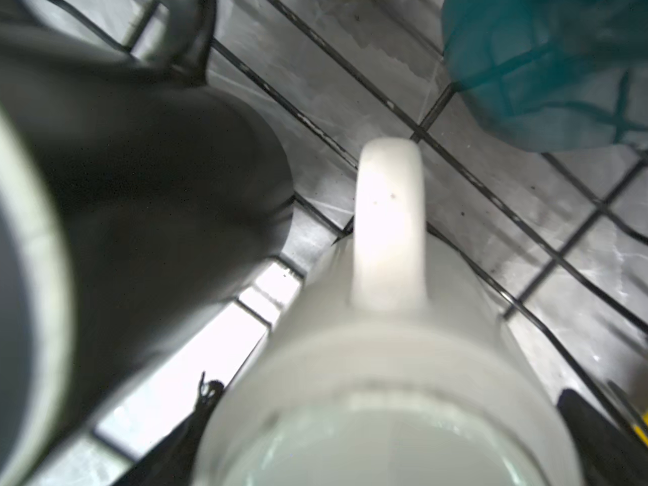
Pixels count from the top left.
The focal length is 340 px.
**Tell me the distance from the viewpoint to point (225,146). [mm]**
roughly 99 mm

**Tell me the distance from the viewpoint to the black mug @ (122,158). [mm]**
roughly 61 mm

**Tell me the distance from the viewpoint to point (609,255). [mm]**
roughly 143 mm

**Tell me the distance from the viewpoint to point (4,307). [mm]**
roughly 51 mm

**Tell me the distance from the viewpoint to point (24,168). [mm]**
roughly 47 mm

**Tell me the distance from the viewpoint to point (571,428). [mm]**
roughly 85 mm

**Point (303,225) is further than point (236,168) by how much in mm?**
roughly 67 mm

